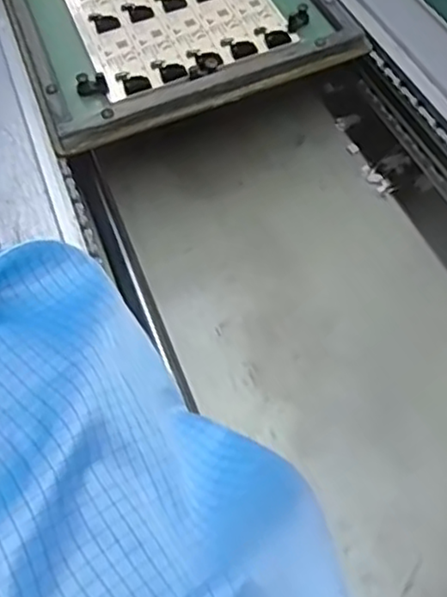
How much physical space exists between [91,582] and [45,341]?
89 millimetres

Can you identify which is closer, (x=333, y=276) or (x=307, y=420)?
(x=307, y=420)

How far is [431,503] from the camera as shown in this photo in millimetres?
384

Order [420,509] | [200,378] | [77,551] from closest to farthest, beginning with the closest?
[77,551]
[420,509]
[200,378]

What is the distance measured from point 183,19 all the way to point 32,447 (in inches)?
12.11

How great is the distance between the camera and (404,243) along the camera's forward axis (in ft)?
1.528

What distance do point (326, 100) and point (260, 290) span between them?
175 millimetres

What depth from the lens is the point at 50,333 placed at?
27.9cm

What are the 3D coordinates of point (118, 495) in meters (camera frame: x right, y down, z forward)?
(-0.035, 0.063, 0.245)

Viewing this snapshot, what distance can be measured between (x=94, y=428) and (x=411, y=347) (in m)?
0.238

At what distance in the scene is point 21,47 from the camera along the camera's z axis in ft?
1.380

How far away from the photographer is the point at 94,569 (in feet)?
0.748

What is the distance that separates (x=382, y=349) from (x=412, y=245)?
8.2cm

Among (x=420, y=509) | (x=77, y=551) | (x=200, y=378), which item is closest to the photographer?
(x=77, y=551)

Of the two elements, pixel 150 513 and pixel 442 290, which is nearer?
pixel 150 513

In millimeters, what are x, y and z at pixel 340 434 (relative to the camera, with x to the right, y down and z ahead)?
(67, 74, 408)

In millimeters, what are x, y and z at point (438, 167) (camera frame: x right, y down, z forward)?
(131, -80, 400)

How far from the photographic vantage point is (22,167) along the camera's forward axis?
371mm

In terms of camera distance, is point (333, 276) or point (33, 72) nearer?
point (33, 72)

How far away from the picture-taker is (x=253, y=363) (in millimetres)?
430

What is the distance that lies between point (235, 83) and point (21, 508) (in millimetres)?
269

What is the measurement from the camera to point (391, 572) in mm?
375

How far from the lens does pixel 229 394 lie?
1.375 ft
